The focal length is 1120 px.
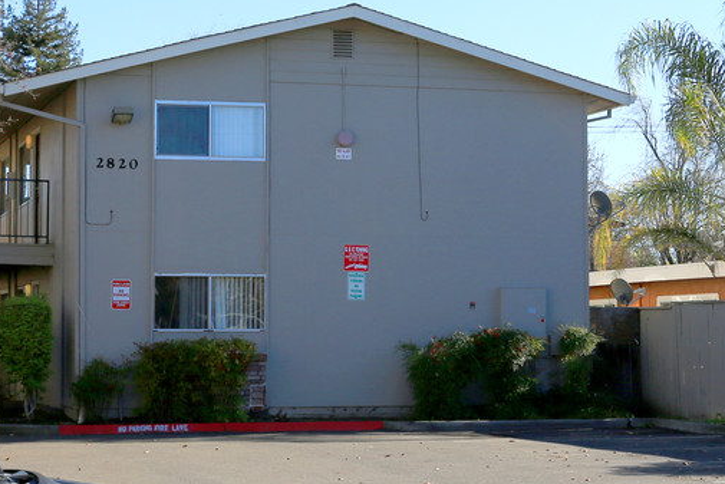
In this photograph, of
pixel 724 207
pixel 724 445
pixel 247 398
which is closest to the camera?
pixel 724 445

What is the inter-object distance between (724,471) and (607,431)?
525 centimetres

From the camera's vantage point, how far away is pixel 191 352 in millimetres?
17289

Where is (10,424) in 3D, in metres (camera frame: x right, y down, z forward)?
(-5.38, 2.79, 16.96)

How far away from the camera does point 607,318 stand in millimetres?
20513

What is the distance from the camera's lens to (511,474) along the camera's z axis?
40.3ft

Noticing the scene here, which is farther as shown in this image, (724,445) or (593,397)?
(593,397)

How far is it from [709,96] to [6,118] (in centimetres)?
1305

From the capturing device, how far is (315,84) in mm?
18823

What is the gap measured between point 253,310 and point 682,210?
7.96 m

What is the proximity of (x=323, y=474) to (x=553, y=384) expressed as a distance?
26.2ft

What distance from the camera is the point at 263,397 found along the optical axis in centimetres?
1816

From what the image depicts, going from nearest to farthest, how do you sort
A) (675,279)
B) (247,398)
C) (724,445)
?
(724,445)
(247,398)
(675,279)

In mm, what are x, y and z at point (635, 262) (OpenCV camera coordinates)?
(10241, 753, 42465)

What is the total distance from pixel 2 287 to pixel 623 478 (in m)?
15.9

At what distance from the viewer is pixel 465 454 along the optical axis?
14226 millimetres

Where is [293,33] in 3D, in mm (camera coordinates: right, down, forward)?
(-1158, -3496, 18741)

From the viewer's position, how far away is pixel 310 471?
491 inches

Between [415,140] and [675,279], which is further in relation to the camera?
[675,279]

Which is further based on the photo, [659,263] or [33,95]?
[659,263]

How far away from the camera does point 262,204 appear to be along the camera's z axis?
60.7 feet

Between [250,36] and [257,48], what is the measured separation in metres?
0.38

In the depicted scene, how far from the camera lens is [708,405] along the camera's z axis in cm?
1809
